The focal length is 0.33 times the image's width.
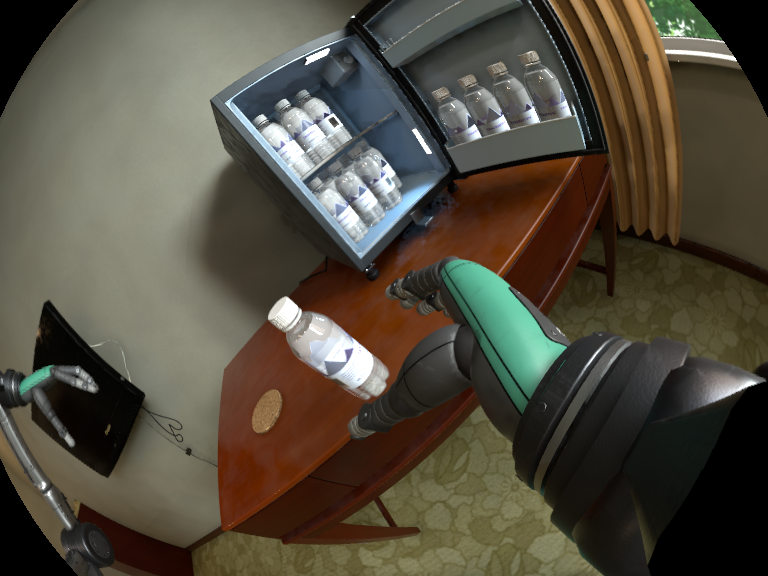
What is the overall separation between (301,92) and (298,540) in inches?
39.01

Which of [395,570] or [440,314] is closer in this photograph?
[440,314]

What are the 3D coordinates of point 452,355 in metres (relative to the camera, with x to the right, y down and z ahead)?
(0.026, 0.026, 0.093)

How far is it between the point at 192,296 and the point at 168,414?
58.2 centimetres

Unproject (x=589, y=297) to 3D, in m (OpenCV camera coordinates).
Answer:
(0.930, 0.043, 0.882)

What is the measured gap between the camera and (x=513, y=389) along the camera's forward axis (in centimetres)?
6.6

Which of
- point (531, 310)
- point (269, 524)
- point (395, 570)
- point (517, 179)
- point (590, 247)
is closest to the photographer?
point (531, 310)

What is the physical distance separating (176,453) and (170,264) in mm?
947

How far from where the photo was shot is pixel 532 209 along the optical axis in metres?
0.369

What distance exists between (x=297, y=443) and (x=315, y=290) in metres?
0.426

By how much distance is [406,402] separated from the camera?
110 millimetres

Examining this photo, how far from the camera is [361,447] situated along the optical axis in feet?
1.025

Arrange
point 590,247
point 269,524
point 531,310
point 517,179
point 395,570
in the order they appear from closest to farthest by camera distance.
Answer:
point 531,310 → point 269,524 → point 517,179 → point 395,570 → point 590,247

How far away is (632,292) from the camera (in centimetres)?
73.1

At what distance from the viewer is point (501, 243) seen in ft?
1.196

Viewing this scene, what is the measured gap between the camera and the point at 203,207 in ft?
2.049

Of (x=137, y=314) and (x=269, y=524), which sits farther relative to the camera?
(x=137, y=314)

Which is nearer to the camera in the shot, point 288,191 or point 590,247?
point 288,191

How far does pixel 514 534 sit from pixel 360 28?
142.3cm

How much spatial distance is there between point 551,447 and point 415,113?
0.606 meters

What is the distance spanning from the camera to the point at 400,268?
19.37 inches

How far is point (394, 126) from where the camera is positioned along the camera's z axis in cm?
55.3

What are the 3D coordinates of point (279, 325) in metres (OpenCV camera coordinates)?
(-0.106, 0.038, 0.239)
